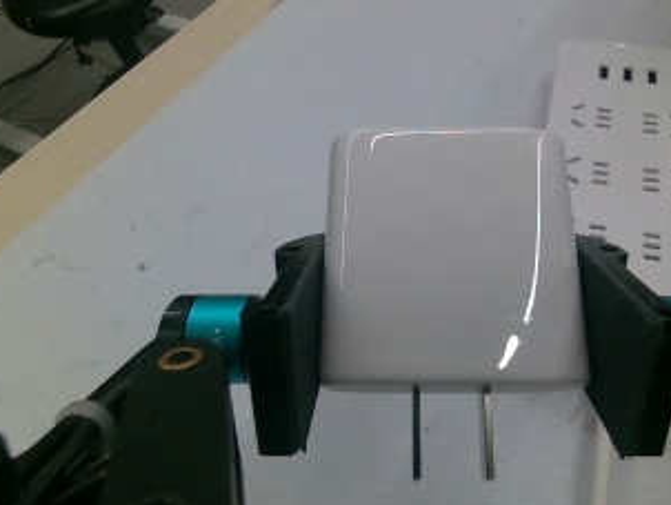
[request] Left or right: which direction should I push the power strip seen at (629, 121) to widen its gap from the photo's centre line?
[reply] right
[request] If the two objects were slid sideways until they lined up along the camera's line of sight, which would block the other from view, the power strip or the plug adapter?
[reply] the plug adapter
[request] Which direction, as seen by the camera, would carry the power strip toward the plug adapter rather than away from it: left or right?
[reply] left
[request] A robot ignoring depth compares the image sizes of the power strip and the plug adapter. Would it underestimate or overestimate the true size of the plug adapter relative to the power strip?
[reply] overestimate
